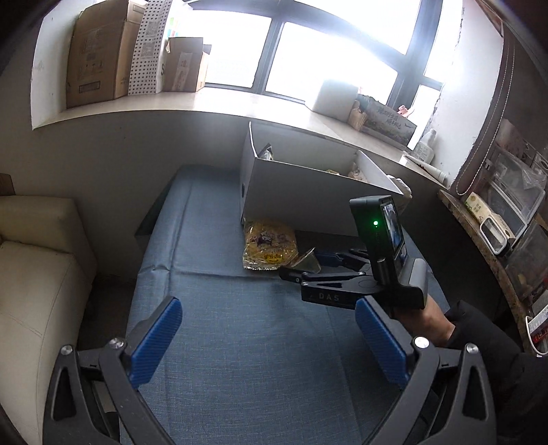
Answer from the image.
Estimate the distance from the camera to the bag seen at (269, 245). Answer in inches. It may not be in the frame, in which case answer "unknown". 11.8
